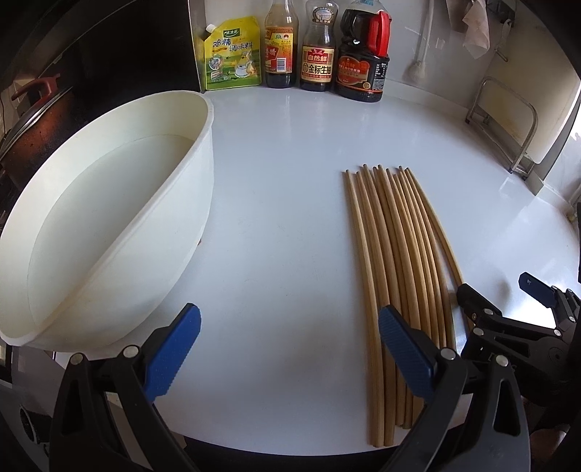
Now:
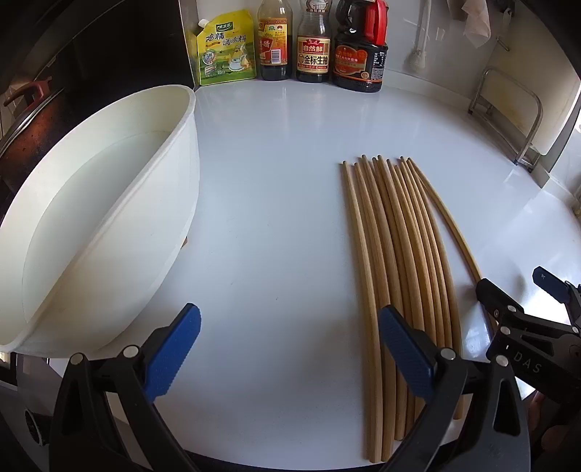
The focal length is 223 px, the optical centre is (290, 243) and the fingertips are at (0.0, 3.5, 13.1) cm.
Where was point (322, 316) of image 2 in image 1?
[326, 313]
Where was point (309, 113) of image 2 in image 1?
[312, 121]
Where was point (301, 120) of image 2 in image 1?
[305, 129]
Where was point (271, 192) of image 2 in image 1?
[278, 197]
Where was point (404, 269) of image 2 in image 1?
[401, 271]
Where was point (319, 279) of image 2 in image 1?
[324, 279]
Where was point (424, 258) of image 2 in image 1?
[420, 261]
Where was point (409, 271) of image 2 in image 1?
[407, 274]
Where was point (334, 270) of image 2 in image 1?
[337, 271]
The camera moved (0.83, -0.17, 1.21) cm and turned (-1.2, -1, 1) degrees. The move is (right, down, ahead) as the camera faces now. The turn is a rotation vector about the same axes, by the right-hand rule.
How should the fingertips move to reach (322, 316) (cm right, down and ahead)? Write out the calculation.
Same point in image 1: (326, 313)
Lens distortion: small
With the camera's turn undone = (326, 313) rotated by (1.2, 1, -1) degrees = (331, 307)
Shift in x = 331 - 322 = 9 px, too small to triangulate
Estimated depth ≈ 12.6 cm
Right of the camera ≈ 1.9 cm
Down from the camera ≈ 4.3 cm
From the fingertips = (right, down, depth) - fingertips = (1.9, 4.3, 12.6) - (0.0, 3.5, 13.1) = (1.9, 0.8, -0.5) cm
Would the fingertips close on that exact spot? yes
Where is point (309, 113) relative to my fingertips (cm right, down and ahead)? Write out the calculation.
Same point in image 1: (312, 121)
Lens distortion: too large to triangulate
Estimated depth ≈ 26.1 cm
Right of the camera ≈ 2.6 cm
Down from the camera ≈ -17.5 cm
From the fingertips = (right, down, depth) - fingertips = (2.6, -17.5, 26.1) - (0.0, 3.5, 13.1) = (2.6, -21.0, 13.0) cm
Would the fingertips close on that exact spot? no
